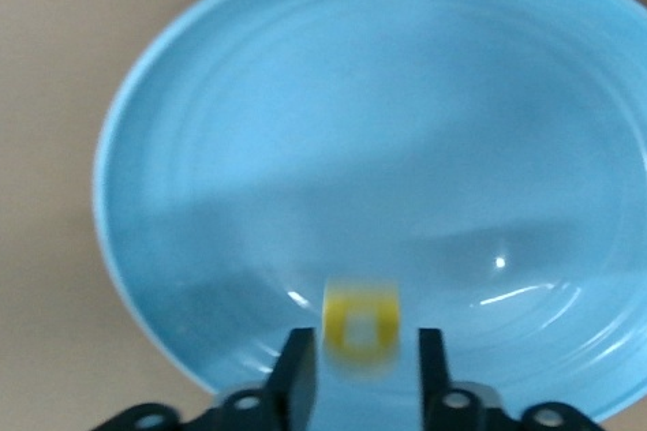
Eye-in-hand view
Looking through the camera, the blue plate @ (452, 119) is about 160 mm away.
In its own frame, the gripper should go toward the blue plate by 27 mm right and 74 mm up.
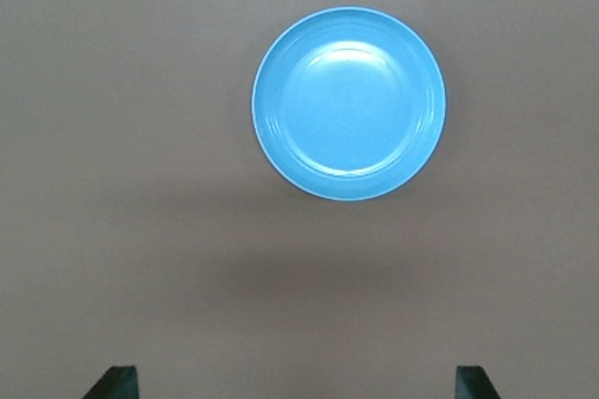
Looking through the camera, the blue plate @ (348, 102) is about 566 mm away.
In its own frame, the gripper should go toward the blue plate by 26 mm right and 102 mm up.
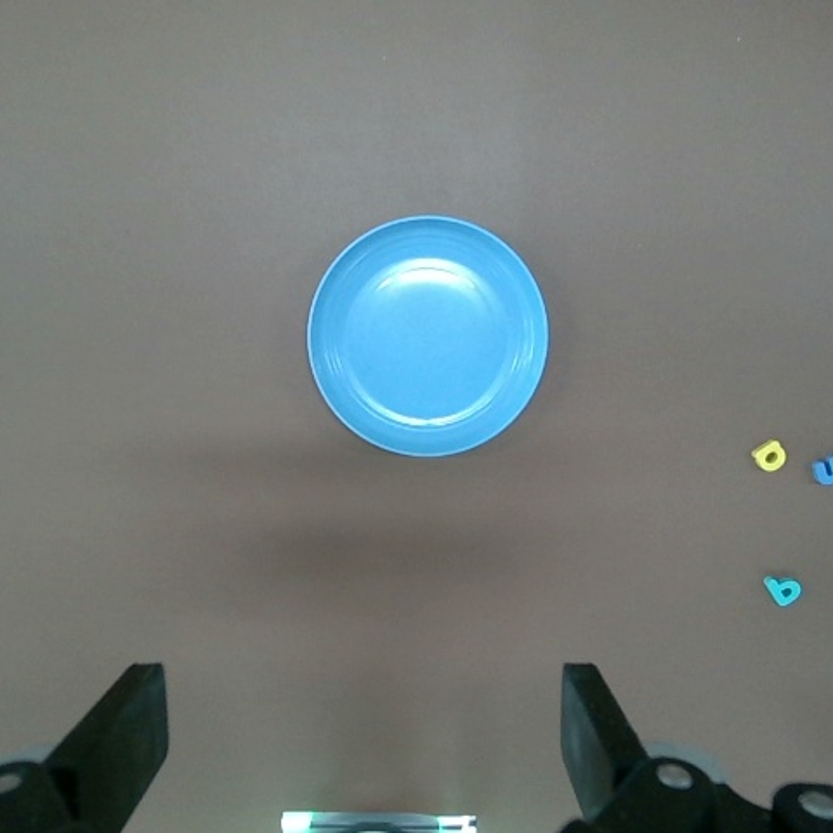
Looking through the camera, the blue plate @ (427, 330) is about 569 mm away.
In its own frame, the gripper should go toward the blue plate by 26 mm right and 105 mm up.
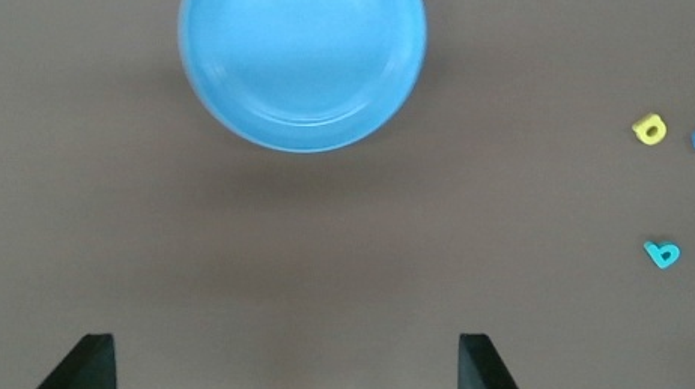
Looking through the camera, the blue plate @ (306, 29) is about 490 mm away.
